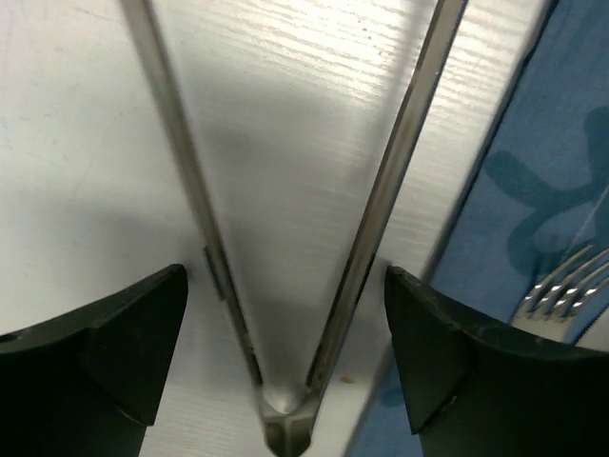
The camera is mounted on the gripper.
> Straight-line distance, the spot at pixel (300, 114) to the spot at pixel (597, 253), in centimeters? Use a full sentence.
The 3D distance between the spot at pixel (300, 114) and the spot at pixel (597, 253) comes to 12.6 cm.
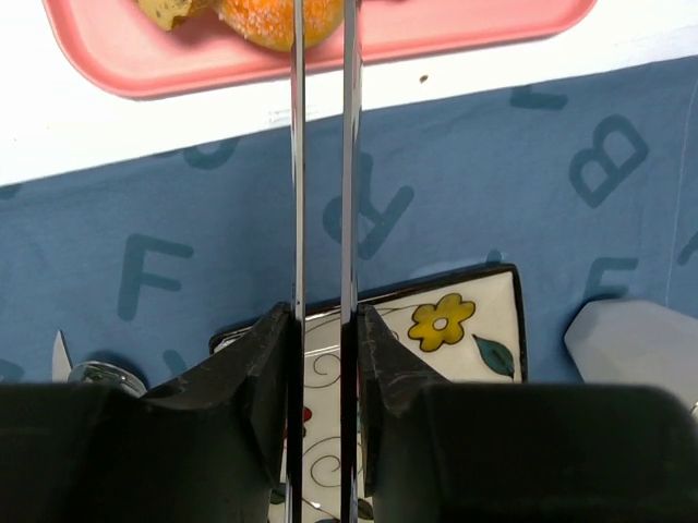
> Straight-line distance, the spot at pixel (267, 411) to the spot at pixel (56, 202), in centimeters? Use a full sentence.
The 3D distance between the spot at pixel (267, 411) and the spot at pixel (56, 202) comes to 21.0 cm.
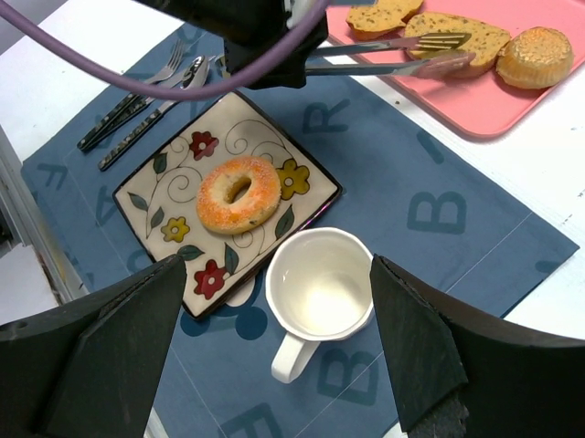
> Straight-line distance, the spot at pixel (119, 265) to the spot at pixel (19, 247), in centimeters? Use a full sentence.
The 3D distance between the spot at pixel (119, 265) and the spot at pixel (19, 247) comes to 16.7 cm.
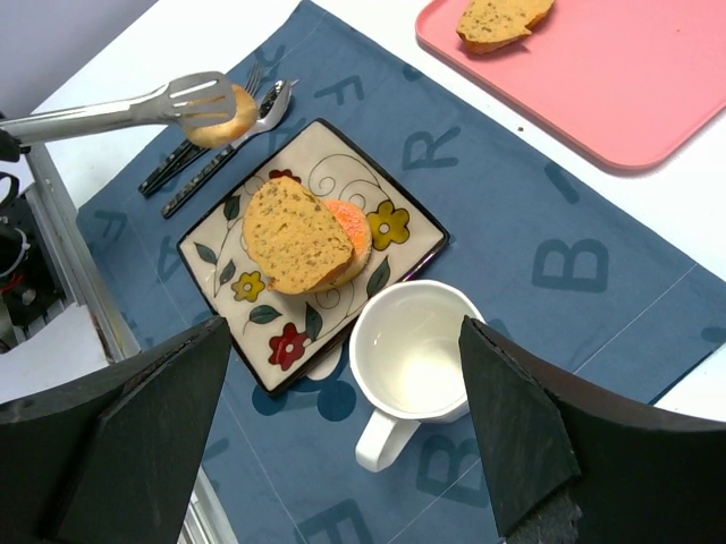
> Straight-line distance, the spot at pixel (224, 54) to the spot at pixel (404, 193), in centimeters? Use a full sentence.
The 3D distance between the spot at pixel (224, 54) and the spot at pixel (404, 193) comes to 36.9 cm.
